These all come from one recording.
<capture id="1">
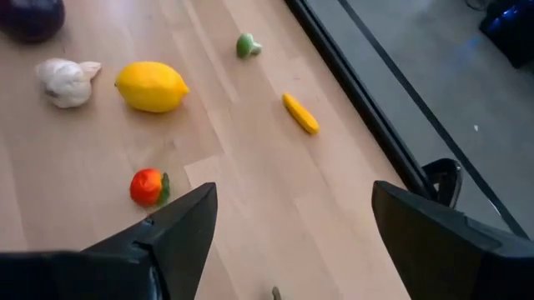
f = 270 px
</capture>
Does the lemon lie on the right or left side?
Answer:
left
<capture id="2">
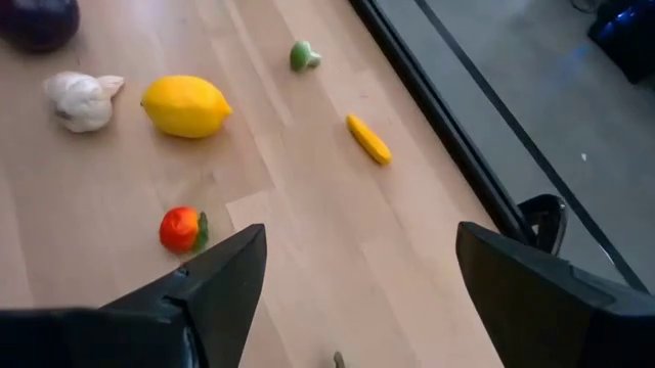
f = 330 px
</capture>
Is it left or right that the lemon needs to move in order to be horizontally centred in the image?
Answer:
right
